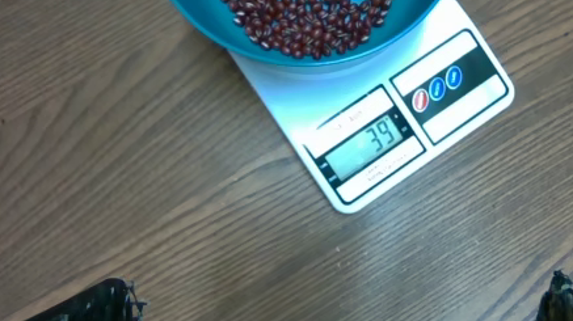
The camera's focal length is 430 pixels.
Input: Gripper needs to go left or right to reach the white scale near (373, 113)?
Output: right
Input: After a 13 cm push forward along its pointing axis, is the end effector still shy of the white scale?
Output: Yes.
